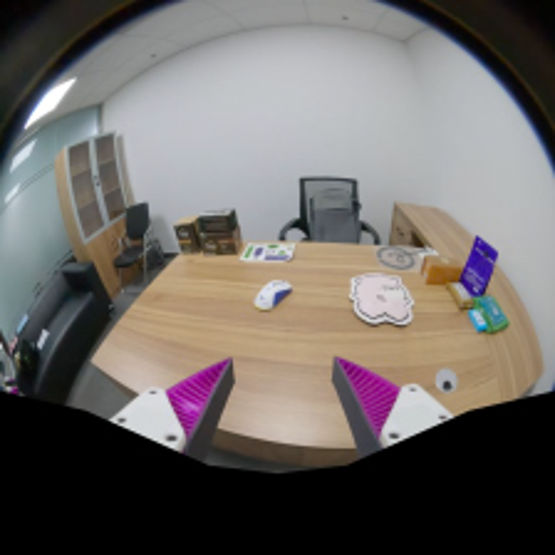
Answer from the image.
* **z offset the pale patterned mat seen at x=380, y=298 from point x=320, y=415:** 14.5 cm
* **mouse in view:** yes
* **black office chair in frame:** yes
